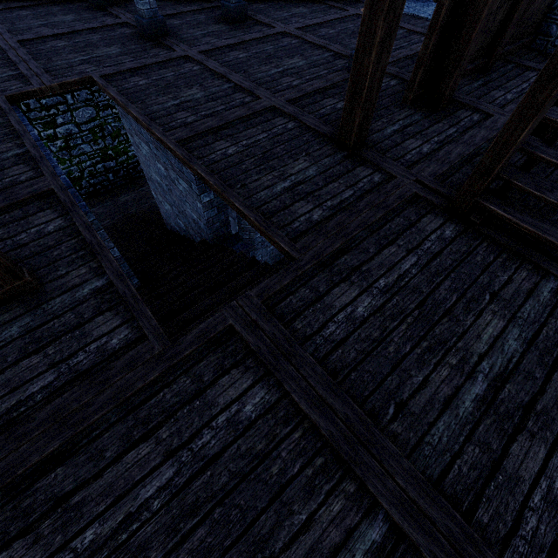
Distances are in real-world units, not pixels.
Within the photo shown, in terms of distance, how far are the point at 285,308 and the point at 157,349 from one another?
1.20 m

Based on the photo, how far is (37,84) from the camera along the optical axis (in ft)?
17.1

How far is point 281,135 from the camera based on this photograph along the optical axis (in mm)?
4496

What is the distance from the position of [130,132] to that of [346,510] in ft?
23.2

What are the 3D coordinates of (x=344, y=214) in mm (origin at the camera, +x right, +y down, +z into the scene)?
(811, -790, 3439)

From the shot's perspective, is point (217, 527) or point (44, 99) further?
point (44, 99)

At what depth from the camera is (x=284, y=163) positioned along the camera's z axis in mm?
4066

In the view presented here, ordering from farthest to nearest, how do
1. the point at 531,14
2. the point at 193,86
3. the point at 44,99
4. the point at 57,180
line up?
the point at 44,99
the point at 531,14
the point at 193,86
the point at 57,180

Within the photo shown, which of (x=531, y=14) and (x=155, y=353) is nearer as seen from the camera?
(x=155, y=353)

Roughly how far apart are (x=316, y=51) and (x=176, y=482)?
28.0 feet

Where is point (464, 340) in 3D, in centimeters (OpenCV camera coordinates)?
(171, 57, 258)

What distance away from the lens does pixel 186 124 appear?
4.63m

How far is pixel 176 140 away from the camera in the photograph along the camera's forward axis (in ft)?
14.0

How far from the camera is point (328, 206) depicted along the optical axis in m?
3.57

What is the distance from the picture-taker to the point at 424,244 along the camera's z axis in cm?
324

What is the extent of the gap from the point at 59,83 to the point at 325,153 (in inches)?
209

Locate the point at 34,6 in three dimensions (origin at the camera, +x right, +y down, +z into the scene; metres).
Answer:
(-7.12, -7.93, 8.12)

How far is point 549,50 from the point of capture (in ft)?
22.9

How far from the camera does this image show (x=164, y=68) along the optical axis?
589 centimetres

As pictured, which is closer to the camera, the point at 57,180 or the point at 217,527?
the point at 217,527

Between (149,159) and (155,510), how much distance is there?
19.5 feet

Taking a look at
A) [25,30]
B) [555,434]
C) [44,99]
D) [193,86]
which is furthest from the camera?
[44,99]

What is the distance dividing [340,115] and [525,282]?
3.85 metres
